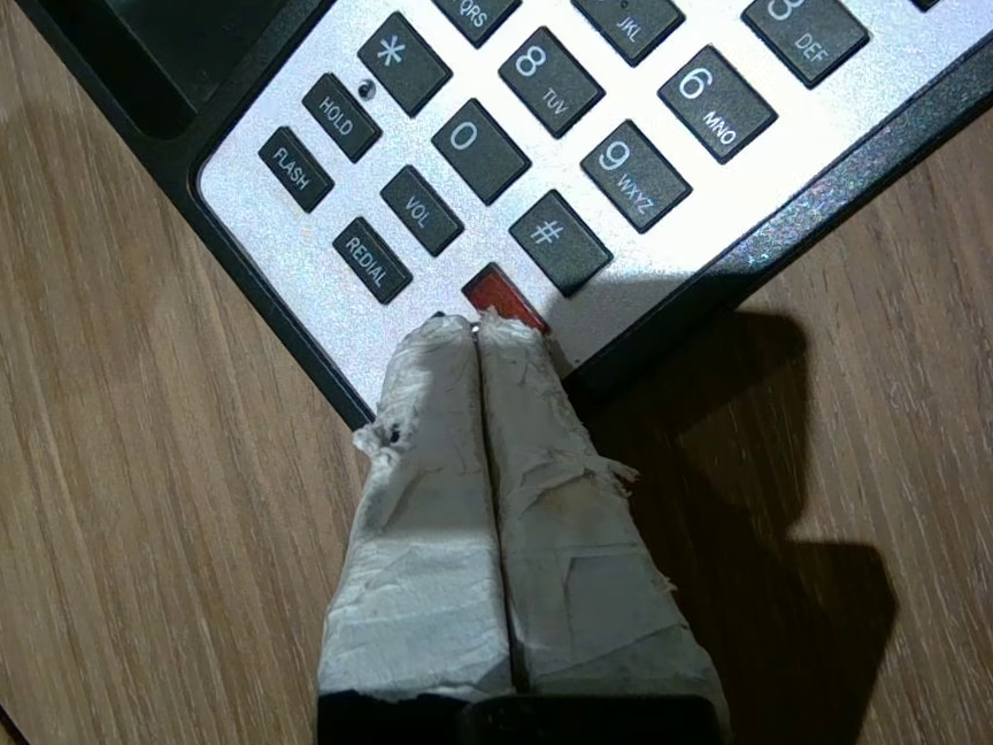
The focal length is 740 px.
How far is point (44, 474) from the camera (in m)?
0.198
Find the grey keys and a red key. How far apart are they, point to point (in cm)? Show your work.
Grey keys: pixel (556, 85), depth ≈ 11.8 cm
Red key: pixel (505, 298), depth ≈ 12.6 cm
Difference in the image plane ≈ 3.4 cm
Depth difference = 12.6 − 11.8 = 0.8 cm
Distance = √(difference in the image plane² + depth difference²) = √(3.4² + 0.8²) = 3.5 cm
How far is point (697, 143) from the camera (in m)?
0.113
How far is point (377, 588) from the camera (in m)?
0.079
